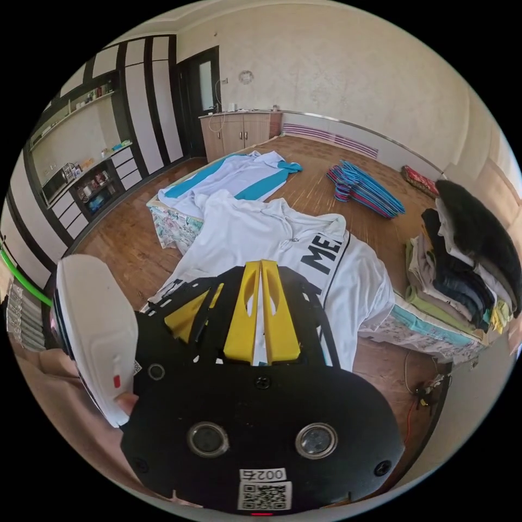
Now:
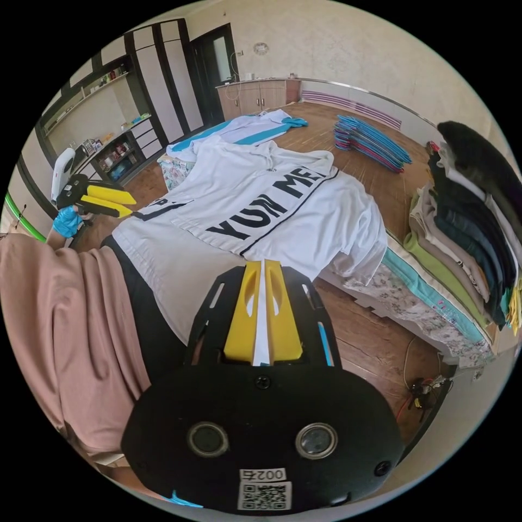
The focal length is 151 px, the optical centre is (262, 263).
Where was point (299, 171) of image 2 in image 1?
[319, 240]
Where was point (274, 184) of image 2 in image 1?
[302, 259]
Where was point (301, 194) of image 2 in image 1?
[329, 269]
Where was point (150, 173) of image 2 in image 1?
[130, 207]
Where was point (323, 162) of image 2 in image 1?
[336, 227]
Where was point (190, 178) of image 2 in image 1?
[200, 240]
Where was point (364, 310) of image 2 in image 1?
[364, 340]
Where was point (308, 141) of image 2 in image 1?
[311, 194]
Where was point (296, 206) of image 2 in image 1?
[327, 284]
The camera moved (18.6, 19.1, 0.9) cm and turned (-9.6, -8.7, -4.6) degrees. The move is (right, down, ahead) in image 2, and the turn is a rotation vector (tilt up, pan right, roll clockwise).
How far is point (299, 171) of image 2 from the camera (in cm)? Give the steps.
Same point in image 1: (319, 240)
Lens distortion: too large to triangulate
Depth by eye ≈ 52.3 cm
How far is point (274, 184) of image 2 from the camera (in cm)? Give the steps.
Same point in image 1: (302, 259)
Lens distortion: too large to triangulate
Depth by eye ≈ 49.0 cm
